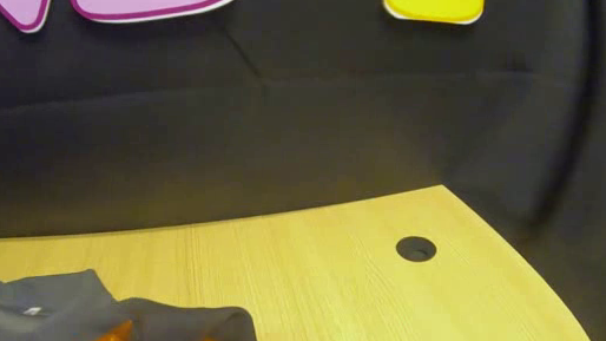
For the black cloth wall at [160, 130] versus the spot at pixel [425, 229], the deeper object is the spot at pixel [425, 229].
The estimated distance from the shirt at [8, 319] to the black cloth wall at [160, 130] is 0.315 metres.
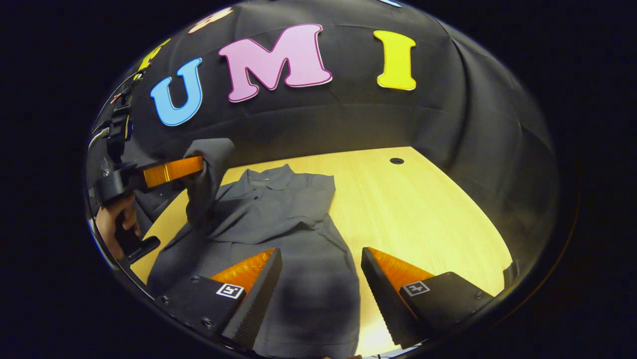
For the wooden worktop at [423, 209] versus the spot at pixel [246, 201], the deeper object is the spot at pixel [246, 201].
The estimated distance from the spot at pixel [436, 222] to the spot at pixel [241, 203] is 0.530 metres.
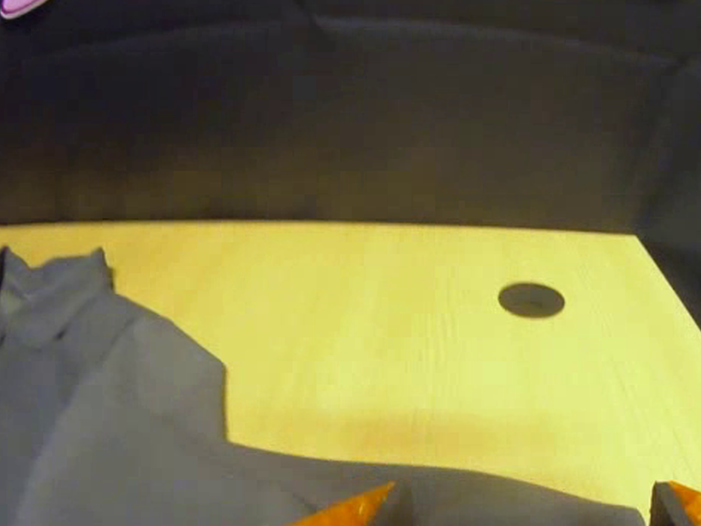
For the spot at pixel [360, 513] versus the pale wooden tabletop at [412, 339], the deeper object is the pale wooden tabletop at [412, 339].
The estimated distance from the pale wooden tabletop at [412, 339] to the spot at pixel [360, 513] is 0.209 metres.
